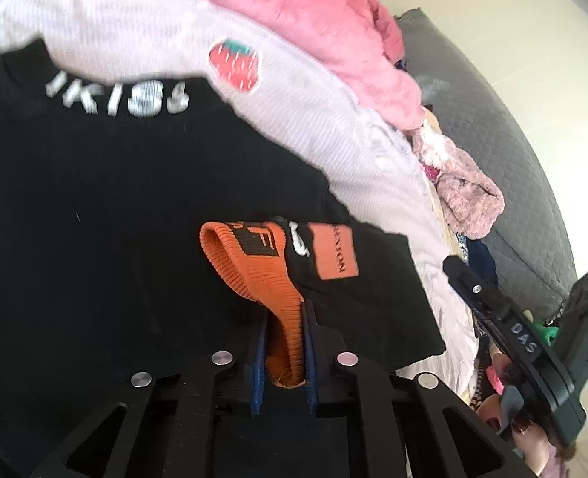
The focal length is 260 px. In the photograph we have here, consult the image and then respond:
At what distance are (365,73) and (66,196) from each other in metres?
0.449

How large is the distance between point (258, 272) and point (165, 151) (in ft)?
0.265

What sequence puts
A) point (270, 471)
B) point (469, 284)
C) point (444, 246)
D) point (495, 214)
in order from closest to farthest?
point (270, 471)
point (469, 284)
point (444, 246)
point (495, 214)

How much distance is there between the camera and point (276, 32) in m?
0.273

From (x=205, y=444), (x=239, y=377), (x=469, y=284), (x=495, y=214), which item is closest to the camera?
(x=205, y=444)

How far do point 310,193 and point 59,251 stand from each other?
6.32 inches

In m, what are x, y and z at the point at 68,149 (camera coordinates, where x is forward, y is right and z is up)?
(0.083, -0.104, 0.043)

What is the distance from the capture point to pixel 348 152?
296 mm

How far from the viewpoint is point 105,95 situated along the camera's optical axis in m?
0.100

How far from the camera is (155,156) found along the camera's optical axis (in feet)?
0.383

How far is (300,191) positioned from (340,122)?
0.186 m

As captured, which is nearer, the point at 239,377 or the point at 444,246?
the point at 239,377

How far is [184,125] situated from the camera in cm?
13.5

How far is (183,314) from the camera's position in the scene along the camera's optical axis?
10.1cm

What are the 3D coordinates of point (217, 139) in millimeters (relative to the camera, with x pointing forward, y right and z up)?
(149, -46, 62)

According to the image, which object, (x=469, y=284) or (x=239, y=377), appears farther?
(x=469, y=284)

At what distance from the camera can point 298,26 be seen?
0.873 ft

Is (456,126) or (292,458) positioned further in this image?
(456,126)

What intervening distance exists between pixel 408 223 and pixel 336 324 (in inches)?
10.97

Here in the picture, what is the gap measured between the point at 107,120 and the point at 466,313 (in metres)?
0.658

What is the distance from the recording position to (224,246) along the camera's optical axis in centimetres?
11.2

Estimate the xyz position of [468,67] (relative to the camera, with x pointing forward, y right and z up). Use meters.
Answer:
(1.067, 1.063, 1.036)

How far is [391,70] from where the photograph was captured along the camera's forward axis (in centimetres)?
42.5
